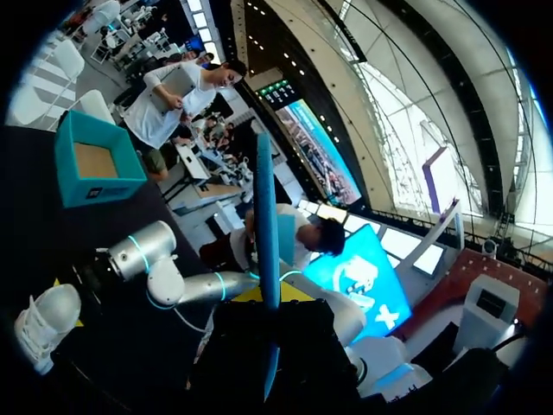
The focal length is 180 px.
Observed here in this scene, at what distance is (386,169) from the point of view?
543.7cm

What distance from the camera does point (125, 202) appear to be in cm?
58.5

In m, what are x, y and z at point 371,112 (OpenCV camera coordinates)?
(3.377, -3.468, 5.083)

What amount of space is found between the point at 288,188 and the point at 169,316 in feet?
22.458

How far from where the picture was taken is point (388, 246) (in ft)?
9.579

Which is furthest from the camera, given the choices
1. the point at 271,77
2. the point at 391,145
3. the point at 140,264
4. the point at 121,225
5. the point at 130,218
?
the point at 271,77

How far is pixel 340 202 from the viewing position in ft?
21.762

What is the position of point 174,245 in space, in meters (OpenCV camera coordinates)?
(-0.264, 0.091, 0.428)

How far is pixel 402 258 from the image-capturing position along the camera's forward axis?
8.000ft

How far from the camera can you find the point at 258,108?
6944 mm

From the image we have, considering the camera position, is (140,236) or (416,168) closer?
(140,236)

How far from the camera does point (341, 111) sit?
5359 millimetres

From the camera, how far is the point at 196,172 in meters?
1.954

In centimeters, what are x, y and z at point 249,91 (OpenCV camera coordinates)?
(-111.0, -524.9, 667.1)

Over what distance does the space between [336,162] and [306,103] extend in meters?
2.774

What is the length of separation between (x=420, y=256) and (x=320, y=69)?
6.085 meters

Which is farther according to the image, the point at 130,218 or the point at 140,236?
the point at 130,218

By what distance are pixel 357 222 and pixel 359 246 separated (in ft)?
12.518

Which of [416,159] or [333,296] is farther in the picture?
[416,159]

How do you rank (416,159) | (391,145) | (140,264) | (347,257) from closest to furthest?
1. (140,264)
2. (347,257)
3. (416,159)
4. (391,145)

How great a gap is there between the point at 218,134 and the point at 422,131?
568.1 cm

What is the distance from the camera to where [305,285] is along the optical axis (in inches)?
17.20

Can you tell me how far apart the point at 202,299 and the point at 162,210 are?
61.8cm
